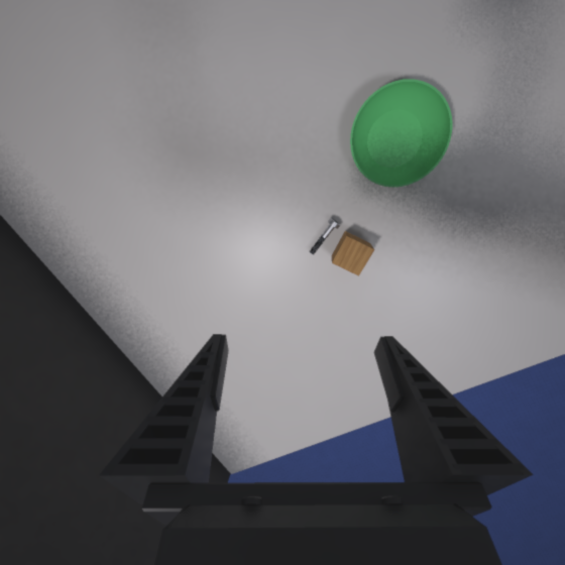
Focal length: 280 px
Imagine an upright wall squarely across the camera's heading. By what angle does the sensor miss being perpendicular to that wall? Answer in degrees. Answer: 22 deg
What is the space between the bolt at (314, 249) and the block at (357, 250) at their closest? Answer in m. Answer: 0.009 m
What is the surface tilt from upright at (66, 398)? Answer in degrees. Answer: 0 deg
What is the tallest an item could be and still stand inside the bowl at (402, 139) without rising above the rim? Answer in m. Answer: 0.024 m
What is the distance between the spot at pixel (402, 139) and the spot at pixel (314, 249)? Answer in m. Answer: 0.150 m
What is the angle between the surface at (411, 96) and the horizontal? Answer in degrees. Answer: 49 deg
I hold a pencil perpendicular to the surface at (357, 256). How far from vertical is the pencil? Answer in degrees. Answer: 0 deg
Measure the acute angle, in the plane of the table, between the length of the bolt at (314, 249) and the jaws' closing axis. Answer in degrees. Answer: 57 deg
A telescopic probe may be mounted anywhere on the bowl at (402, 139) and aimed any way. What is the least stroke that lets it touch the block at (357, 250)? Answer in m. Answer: 0.061 m
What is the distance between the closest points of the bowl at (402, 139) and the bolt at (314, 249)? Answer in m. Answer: 0.057 m
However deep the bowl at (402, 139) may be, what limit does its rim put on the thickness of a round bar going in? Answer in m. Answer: 0.091 m
